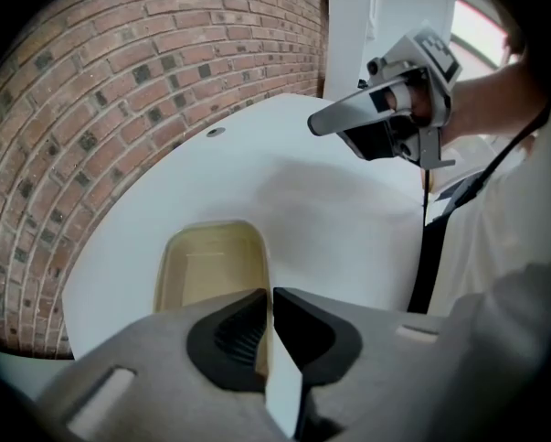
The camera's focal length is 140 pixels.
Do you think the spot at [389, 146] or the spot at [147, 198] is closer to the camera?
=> the spot at [389, 146]
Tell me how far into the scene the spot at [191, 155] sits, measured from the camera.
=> 11.6 inches
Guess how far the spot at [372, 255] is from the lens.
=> 6.4 inches
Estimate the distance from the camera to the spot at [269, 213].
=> 7.9 inches
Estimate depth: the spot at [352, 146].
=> 6.3 inches
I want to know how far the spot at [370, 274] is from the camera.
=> 5.9 inches
